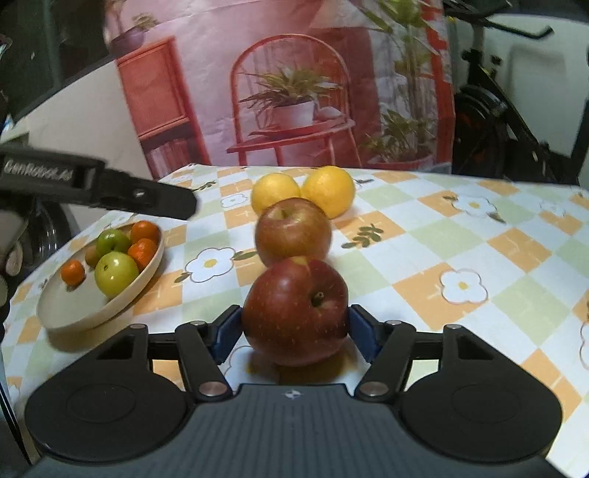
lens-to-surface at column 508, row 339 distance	5.1 inches
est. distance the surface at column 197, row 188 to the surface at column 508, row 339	19.6 inches
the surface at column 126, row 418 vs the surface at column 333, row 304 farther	the surface at column 333, row 304
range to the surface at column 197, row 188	18.8 inches
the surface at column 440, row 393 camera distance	1.9 inches
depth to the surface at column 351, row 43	29.7 inches
